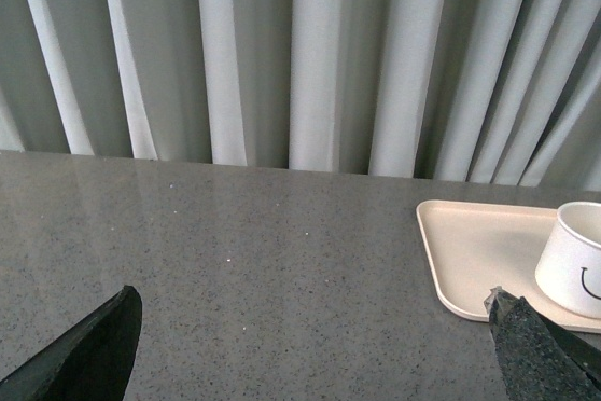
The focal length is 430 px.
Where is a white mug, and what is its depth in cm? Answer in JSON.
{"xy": [576, 273], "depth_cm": 40.3}
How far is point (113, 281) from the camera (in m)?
0.467
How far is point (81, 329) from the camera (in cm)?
8.1
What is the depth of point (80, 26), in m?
0.635
